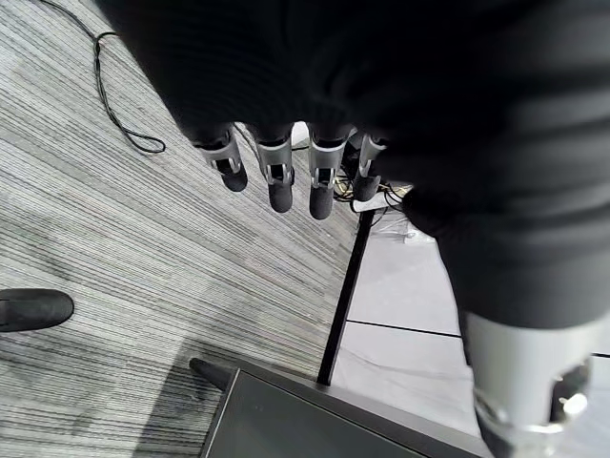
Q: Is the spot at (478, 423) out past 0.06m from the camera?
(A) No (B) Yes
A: B
